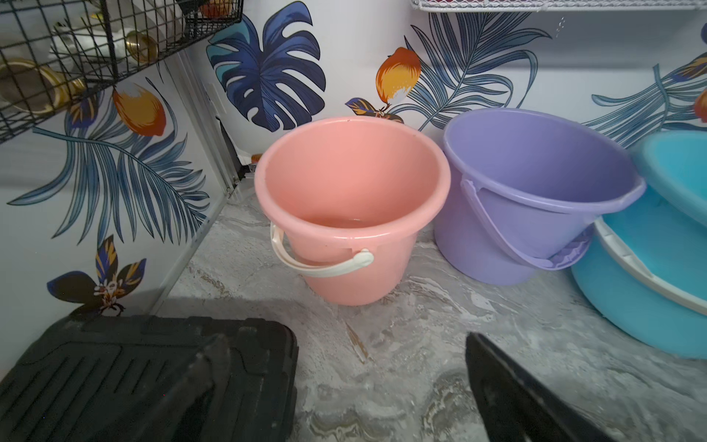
Tell me how far the end effector's fingertips are from the pink bucket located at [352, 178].
A: 29 centimetres B: 20 centimetres
=> A
Lateral shift needed to align the end effector with the white handle located at [362, 260] (cm)? No need to be exact.
=> right 1 centimetre
What forward distance along the tool axis separates the fingertips from the white handle located at [362, 260]?
A: 10 centimetres B: 15 centimetres C: 21 centimetres
=> A
